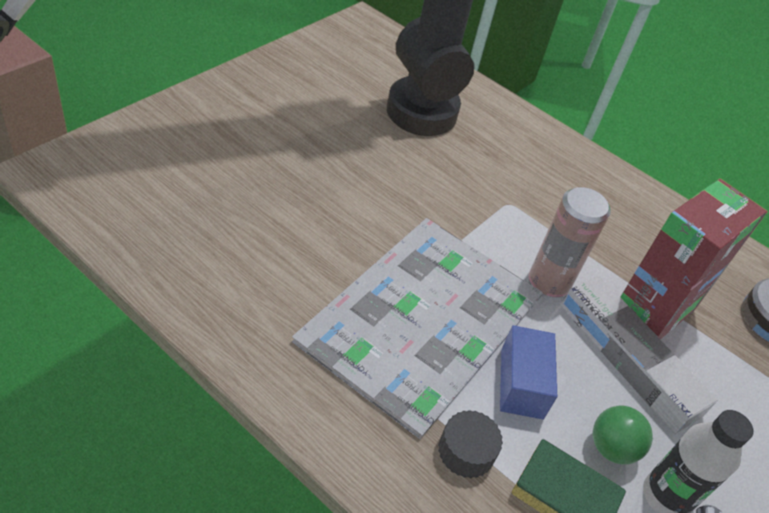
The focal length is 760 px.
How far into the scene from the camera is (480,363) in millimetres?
797

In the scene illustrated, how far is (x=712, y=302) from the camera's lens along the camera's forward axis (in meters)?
0.923

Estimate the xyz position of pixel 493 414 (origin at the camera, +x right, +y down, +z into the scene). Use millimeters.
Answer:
(110, 160, 770)

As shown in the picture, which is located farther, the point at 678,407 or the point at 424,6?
the point at 424,6

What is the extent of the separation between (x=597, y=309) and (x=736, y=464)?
0.759 ft

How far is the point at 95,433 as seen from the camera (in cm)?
138.5

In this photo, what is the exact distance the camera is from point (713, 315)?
2.982 ft

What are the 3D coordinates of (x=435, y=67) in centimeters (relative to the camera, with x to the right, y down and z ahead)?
(6.5, -24.2, 97.1)

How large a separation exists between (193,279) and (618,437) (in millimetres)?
468

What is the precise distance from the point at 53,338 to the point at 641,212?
3.729ft

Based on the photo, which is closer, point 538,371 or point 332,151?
point 538,371

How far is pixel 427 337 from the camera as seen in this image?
810mm

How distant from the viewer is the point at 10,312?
5.016ft

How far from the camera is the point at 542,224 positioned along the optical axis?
0.971 meters

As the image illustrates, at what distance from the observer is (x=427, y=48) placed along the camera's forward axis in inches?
38.42

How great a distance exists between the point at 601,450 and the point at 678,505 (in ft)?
0.266

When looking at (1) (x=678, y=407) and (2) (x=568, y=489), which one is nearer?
(2) (x=568, y=489)
